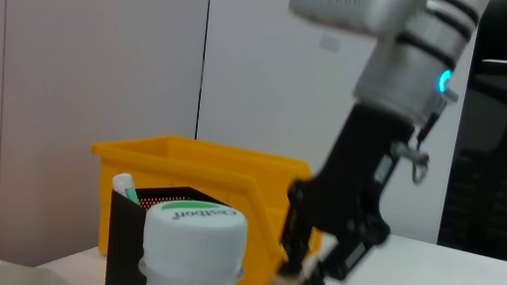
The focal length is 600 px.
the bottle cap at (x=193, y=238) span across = 0.030 m
